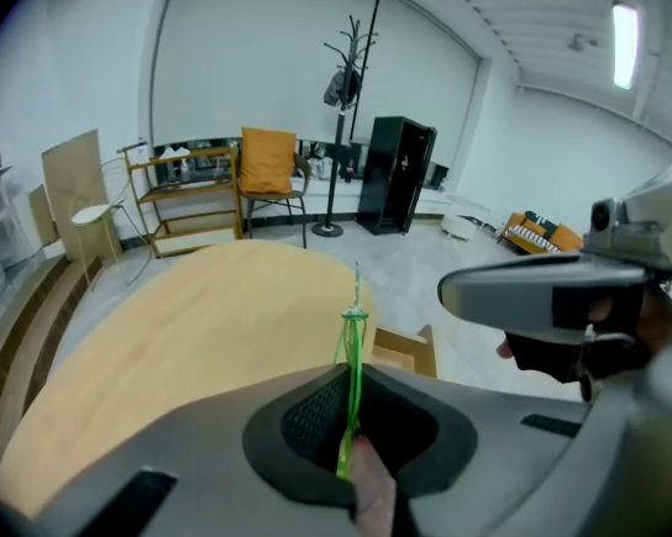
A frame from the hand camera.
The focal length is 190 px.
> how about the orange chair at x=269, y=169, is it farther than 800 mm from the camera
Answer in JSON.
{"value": true}
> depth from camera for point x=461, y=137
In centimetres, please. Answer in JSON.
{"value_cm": 206.7}
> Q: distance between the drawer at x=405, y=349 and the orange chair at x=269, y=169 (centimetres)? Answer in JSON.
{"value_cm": 134.3}
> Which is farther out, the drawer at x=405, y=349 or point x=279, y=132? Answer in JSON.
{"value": "point x=279, y=132"}
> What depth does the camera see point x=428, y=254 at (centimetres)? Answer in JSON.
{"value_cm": 159.1}
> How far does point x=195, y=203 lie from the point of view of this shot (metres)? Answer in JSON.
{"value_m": 1.282}
